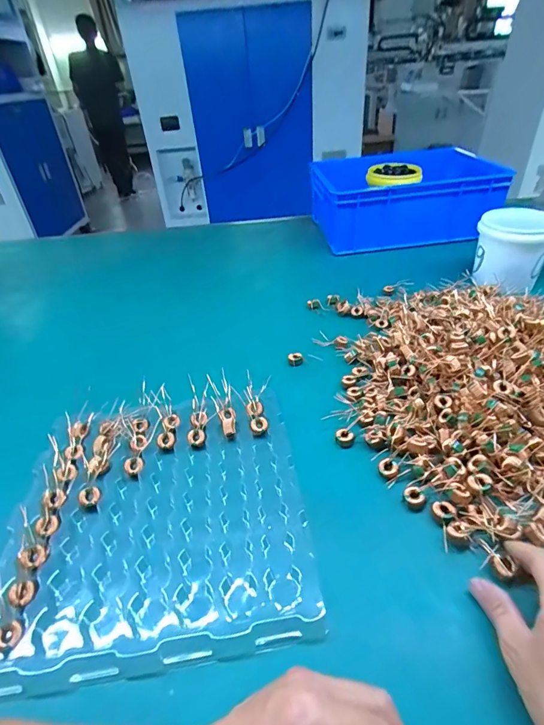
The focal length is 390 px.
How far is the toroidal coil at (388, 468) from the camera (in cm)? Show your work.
Endpoints: (388, 457), (388, 480)
True span ≈ 2.4 cm
Span in pixels = 480 - 457 = 23 px
Depth = focal length × true span / span in pixels = 390 × 2.4 / 23 = 40.7 cm
